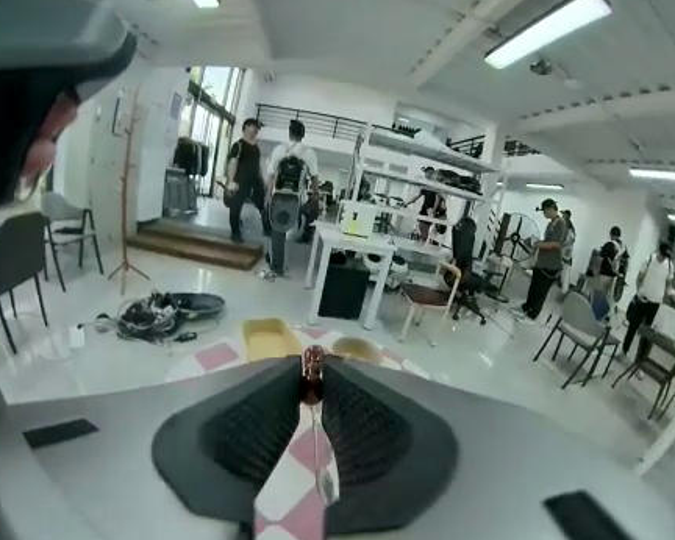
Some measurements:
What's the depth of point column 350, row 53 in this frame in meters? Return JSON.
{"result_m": 2.21}

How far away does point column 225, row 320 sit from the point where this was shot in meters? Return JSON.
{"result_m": 1.76}

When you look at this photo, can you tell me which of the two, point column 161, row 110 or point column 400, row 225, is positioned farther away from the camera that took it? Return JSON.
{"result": "point column 400, row 225"}

